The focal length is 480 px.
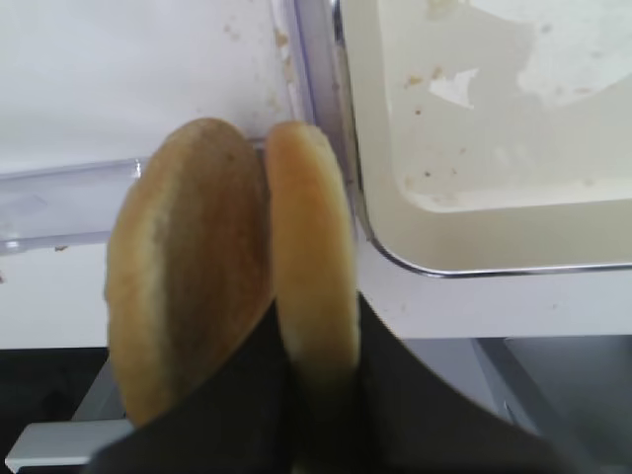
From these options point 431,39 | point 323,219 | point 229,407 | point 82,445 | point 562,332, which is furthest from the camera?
point 82,445

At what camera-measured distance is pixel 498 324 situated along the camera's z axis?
213mm

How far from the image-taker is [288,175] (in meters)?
0.095

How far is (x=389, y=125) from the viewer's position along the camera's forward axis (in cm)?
16.3

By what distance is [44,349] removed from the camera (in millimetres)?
274

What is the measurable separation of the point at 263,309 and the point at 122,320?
5.7 centimetres

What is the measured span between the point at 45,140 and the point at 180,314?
0.118 m

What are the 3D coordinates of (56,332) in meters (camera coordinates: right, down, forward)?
(-0.134, 0.061, 0.250)

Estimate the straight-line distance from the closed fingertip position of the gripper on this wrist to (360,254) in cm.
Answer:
8.0

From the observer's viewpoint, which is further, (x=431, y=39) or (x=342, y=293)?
(x=431, y=39)

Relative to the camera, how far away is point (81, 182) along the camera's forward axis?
0.635 ft

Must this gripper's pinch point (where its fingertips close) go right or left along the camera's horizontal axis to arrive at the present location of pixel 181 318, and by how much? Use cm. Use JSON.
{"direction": "left", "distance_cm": 3.1}

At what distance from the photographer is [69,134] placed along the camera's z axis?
0.182 m

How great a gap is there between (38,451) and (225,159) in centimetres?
23.4

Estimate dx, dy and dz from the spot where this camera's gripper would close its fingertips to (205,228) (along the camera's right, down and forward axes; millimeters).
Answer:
(-29, -24, 0)

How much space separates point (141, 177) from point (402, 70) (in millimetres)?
86

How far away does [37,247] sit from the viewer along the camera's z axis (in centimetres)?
21.7

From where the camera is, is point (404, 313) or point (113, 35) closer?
point (113, 35)

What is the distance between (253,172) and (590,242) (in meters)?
0.114

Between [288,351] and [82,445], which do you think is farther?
[82,445]

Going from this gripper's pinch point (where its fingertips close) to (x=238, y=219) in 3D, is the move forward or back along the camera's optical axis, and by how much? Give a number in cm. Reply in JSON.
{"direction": "forward", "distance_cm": 2.2}

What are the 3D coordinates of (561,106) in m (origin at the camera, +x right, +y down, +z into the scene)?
(0.076, -0.034, 0.152)

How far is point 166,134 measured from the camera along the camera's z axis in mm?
177

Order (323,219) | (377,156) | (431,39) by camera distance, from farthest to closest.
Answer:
(377,156) → (431,39) → (323,219)

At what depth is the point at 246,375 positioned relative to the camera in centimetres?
7.8

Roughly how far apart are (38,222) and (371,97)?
15.2 centimetres

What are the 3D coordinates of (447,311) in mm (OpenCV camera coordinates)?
(57, 42, 212)
